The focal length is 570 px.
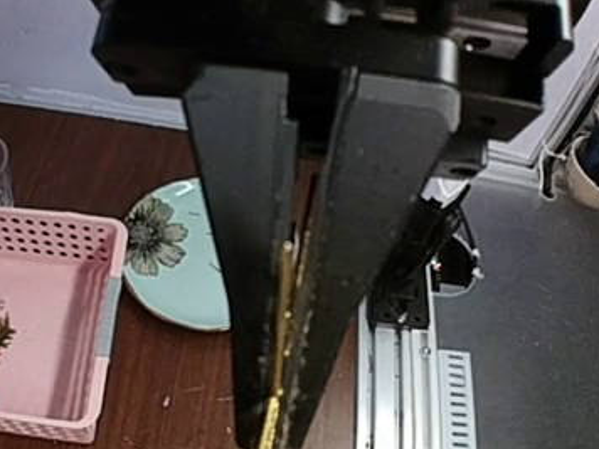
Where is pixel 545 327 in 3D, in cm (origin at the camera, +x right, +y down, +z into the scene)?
(30.1, 12.6, 64.1)

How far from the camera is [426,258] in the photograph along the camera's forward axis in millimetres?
611

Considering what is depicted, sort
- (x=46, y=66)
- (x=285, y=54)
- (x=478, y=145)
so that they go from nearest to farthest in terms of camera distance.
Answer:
(x=285, y=54), (x=478, y=145), (x=46, y=66)

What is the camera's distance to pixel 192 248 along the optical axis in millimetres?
610

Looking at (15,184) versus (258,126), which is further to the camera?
(15,184)

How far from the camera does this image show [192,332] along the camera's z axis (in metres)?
0.56

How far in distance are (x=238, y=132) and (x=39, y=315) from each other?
50.5 cm

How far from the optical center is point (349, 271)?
10.4cm

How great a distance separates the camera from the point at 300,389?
11.1 centimetres

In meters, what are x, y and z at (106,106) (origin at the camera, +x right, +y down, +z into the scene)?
(-0.265, -0.162, 0.738)

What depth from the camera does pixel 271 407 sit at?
0.11 m

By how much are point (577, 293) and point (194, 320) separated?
48.7cm

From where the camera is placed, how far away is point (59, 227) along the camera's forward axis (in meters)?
0.52

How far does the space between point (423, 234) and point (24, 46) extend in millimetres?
580

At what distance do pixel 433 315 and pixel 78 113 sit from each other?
0.52m

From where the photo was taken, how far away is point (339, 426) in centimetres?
52.5

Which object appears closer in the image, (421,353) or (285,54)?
(285,54)

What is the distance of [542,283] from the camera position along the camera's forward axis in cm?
68.1

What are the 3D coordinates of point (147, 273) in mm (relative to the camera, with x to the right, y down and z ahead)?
(-158, 52, 574)

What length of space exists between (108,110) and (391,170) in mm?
709

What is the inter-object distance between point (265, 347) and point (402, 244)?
0.52m

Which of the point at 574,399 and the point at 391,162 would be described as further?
the point at 574,399

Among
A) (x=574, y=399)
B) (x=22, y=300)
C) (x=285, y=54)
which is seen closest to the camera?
(x=285, y=54)
